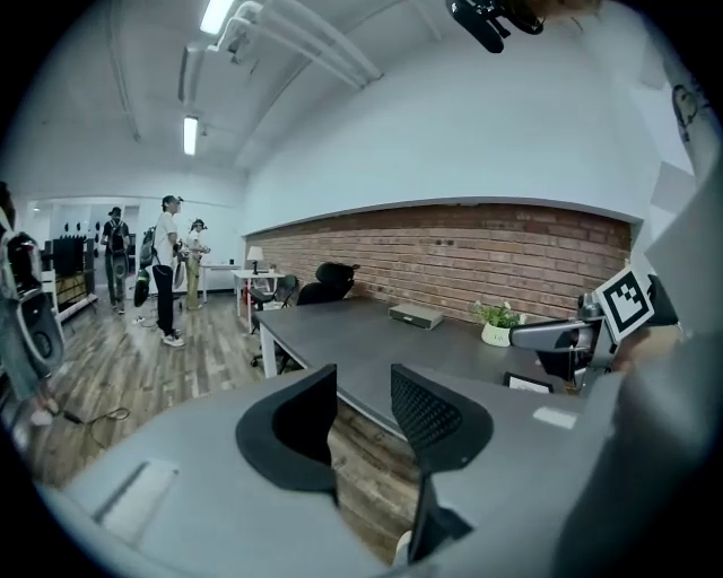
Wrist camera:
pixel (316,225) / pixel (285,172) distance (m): 1.1
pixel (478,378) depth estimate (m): 0.4
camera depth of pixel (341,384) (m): 0.4
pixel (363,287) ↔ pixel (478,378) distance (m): 1.0
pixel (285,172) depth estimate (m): 2.0
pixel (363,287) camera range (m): 1.3
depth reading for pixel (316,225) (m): 1.7
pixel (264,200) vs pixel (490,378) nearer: pixel (490,378)
